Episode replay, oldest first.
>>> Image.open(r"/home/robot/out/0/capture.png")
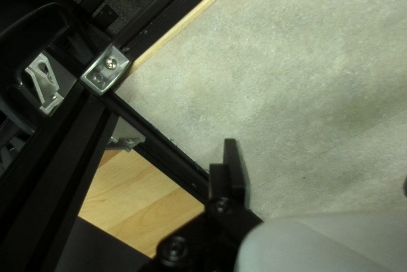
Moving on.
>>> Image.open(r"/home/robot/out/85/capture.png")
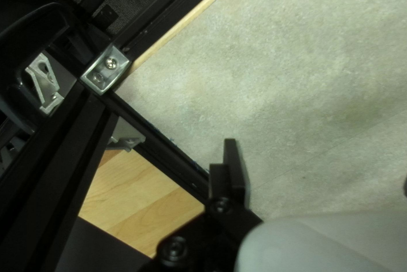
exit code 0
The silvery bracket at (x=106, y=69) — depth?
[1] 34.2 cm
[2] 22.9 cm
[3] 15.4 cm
2
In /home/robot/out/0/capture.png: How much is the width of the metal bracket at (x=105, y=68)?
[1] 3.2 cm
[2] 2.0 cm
2
